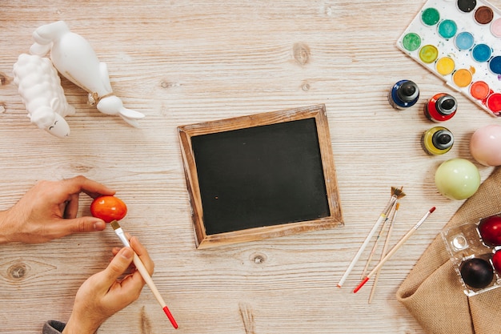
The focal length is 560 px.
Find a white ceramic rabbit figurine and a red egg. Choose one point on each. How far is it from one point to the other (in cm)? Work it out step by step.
White ceramic rabbit figurine: at (81, 67), depth ≈ 80.5 cm
Red egg: at (108, 208), depth ≈ 85.1 cm
Difference in the image plane ≈ 20.7 cm
Depth difference = 85.1 - 80.5 = 4.6 cm
Total distance = sqrt(difference in the image plane^2 + depth difference^2) = sqrt(20.7^2 + 4.6^2) = 21.2 cm
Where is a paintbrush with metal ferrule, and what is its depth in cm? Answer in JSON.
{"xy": [143, 272], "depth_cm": 84.5}
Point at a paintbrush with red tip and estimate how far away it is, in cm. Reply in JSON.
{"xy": [394, 249], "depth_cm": 88.6}
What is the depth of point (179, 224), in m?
0.902
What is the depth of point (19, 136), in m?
0.898
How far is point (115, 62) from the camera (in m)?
0.894
